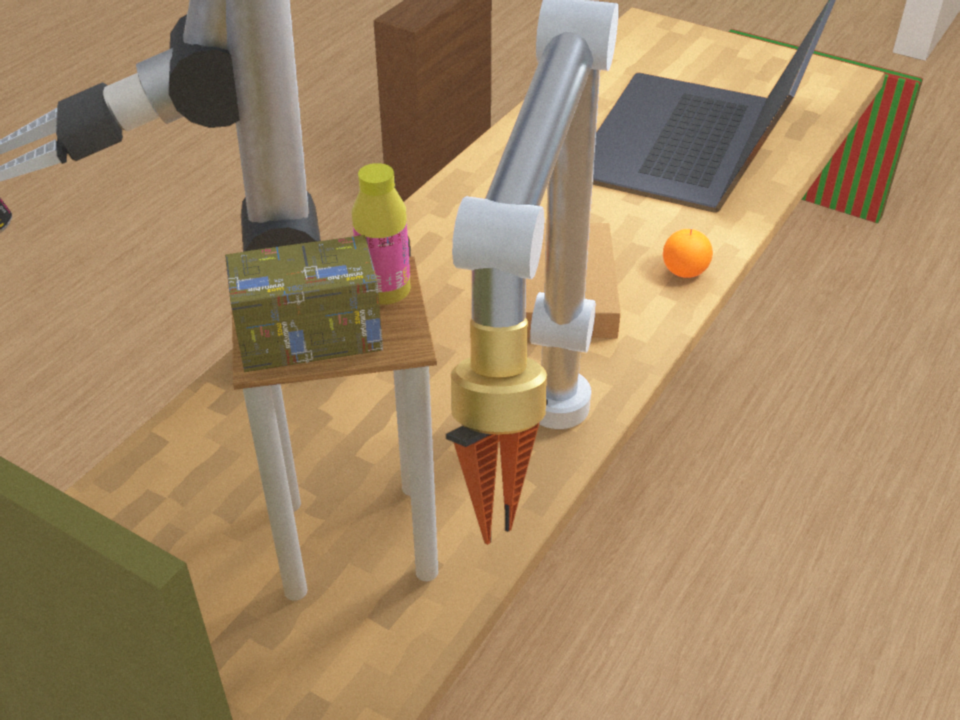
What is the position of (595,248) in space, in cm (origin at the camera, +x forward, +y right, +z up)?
(152.7, 15.8, 15.3)

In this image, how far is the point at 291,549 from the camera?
43.34 inches

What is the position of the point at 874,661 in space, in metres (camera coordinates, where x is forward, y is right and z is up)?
(2.051, 0.727, -0.556)

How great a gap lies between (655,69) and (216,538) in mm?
1211

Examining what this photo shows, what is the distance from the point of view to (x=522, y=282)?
36.00 inches

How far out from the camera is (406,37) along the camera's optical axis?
2652mm

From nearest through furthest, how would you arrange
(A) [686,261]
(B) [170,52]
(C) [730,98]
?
1. (B) [170,52]
2. (A) [686,261]
3. (C) [730,98]

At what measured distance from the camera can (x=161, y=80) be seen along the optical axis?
115.7 cm

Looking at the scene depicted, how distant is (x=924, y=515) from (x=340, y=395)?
145.8 cm

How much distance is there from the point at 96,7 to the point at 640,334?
3.291m

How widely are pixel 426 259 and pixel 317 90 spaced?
219.5 cm

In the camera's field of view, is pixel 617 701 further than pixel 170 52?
Yes

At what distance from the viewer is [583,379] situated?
134.8 cm

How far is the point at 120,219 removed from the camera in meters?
3.079

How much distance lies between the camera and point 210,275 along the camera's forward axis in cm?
289.5

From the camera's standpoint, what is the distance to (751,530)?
2.275 m

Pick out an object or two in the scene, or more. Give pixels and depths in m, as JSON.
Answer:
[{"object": "box", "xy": [304, 302], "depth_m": 0.910}]

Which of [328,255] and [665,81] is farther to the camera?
[665,81]
